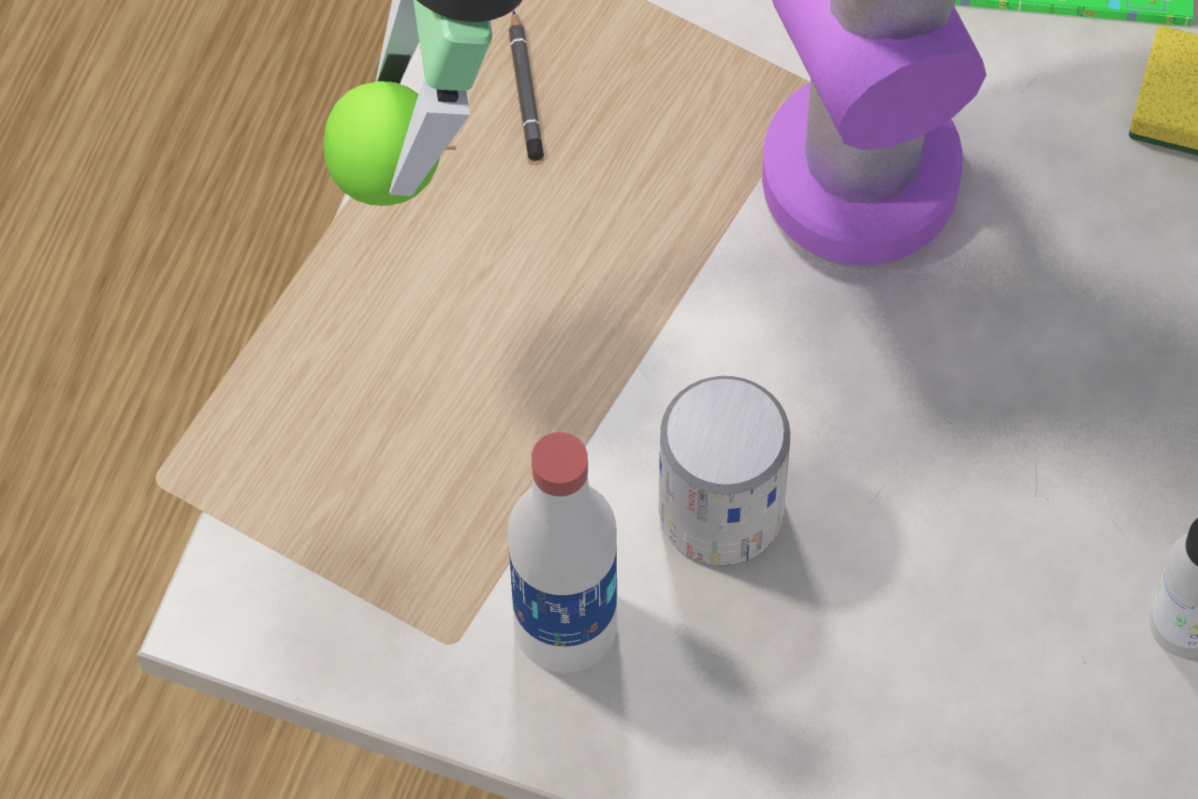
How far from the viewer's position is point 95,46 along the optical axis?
11.445ft

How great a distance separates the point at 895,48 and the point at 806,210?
0.191 m

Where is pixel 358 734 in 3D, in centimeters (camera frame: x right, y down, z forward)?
(-13.9, 19.4, 227.6)

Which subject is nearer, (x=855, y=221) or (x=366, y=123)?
(x=366, y=123)

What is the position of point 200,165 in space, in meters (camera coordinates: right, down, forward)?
(-0.347, -0.204, 3.435)

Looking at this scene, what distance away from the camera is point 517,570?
2184mm

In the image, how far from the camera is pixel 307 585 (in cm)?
230.9

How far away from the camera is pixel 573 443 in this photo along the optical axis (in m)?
2.093

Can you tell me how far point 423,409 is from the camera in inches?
92.84

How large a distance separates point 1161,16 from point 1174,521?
1.123 feet

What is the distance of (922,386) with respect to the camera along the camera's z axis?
7.753 ft

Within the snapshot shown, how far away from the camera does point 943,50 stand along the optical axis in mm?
2212

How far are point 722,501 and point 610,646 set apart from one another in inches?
4.85

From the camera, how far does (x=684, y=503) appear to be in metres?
2.248

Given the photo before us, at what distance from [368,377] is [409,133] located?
1.039 feet

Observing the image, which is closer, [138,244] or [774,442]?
[774,442]

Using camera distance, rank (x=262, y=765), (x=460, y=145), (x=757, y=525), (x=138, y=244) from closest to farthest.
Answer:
(x=757, y=525) → (x=460, y=145) → (x=262, y=765) → (x=138, y=244)
